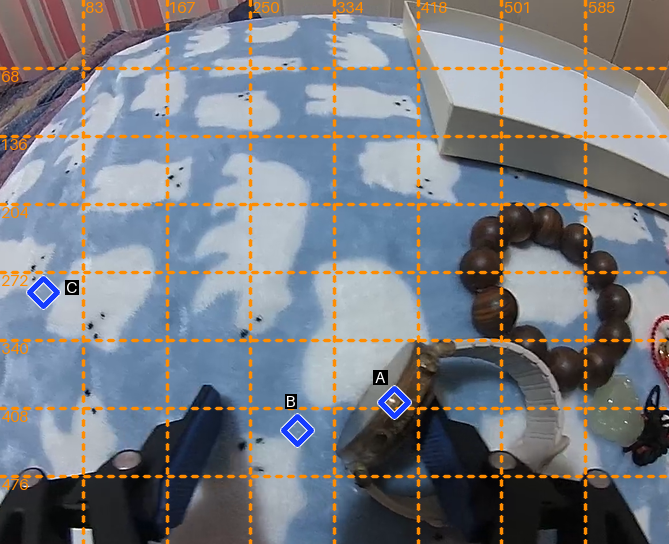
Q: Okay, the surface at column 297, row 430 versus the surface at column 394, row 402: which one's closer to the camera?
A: the surface at column 394, row 402
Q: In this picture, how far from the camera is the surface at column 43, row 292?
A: 139mm
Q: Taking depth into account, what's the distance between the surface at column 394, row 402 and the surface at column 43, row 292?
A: 176mm
